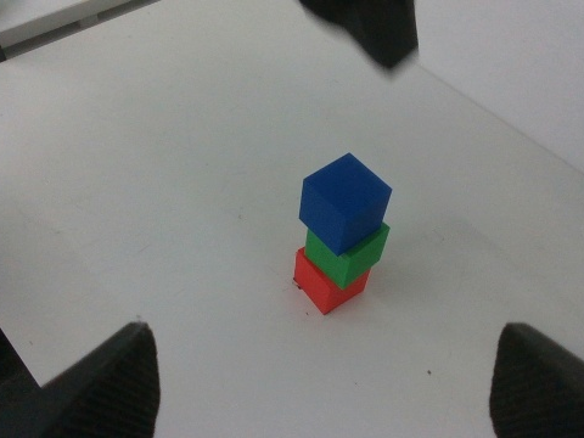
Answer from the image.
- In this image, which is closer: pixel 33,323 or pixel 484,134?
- pixel 33,323
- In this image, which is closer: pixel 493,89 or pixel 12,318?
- pixel 12,318
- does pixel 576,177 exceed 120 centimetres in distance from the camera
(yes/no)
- no
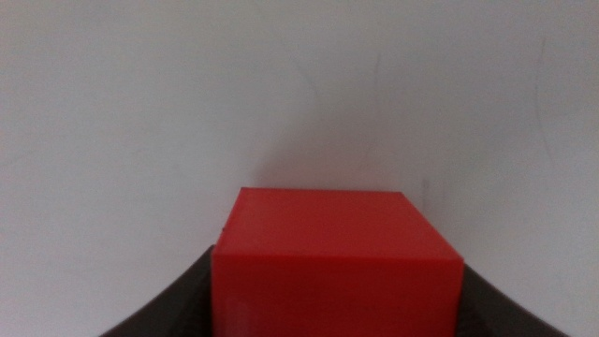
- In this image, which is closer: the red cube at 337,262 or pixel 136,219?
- the red cube at 337,262
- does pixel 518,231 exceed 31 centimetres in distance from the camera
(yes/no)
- no
